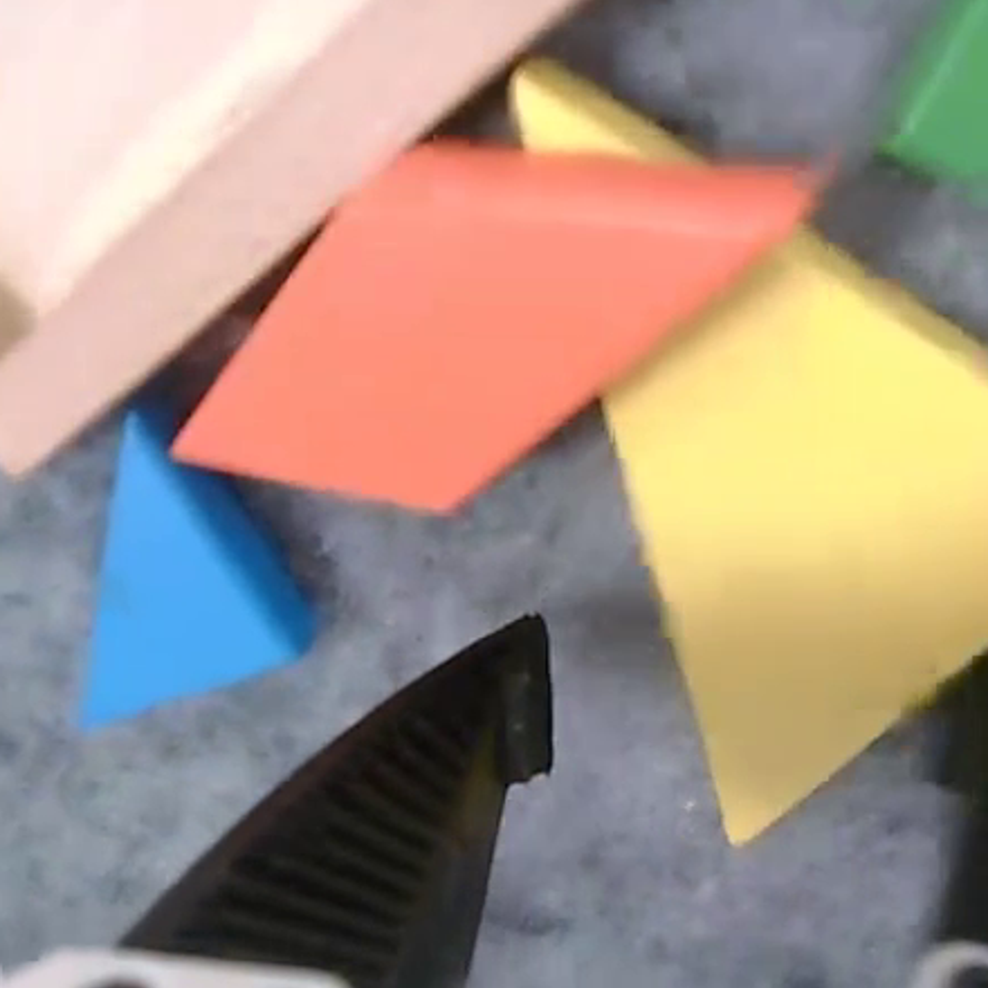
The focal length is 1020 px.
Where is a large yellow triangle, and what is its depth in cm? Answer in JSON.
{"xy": [861, 519], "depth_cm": 10.4}
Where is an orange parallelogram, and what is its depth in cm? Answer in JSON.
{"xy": [481, 317], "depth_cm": 9.3}
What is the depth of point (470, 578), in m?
0.126
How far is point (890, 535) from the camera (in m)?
0.104
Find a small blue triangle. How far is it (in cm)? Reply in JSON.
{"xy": [176, 587], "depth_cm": 12.0}
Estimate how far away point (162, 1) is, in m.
0.097
